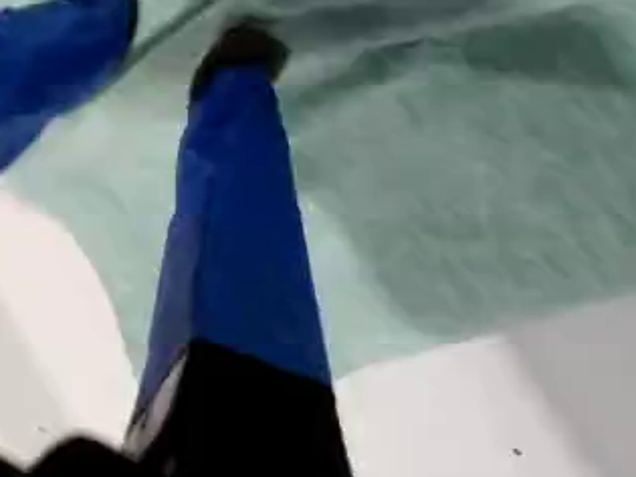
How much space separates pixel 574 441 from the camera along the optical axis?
0.209 m

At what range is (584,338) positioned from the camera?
0.648 feet

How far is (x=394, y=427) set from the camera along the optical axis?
9.09 inches

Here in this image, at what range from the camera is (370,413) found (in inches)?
9.17

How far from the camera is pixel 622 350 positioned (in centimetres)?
19.5
